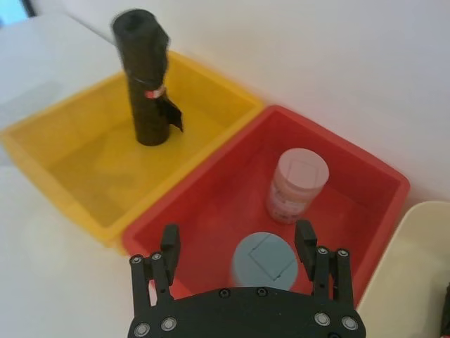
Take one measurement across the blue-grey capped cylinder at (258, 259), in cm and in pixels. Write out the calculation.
Physical size: about 4.8 cm
Edges: (233, 257), (296, 262)
Size in the image = sqrt((296 - 233)^2 + (262 - 257)^2) = 63 px
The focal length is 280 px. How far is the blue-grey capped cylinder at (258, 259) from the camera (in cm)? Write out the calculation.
Depth = focal length * physical size / size in the image = 280 * 4.8 / 63 = 21.3 cm
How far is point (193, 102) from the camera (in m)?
0.41
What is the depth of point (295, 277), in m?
0.20
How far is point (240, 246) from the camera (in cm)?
21.2
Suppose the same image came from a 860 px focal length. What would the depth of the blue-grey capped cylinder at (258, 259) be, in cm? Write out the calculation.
Depth = focal length * physical size / size in the image = 860 * 4.8 / 63 = 65.5 cm
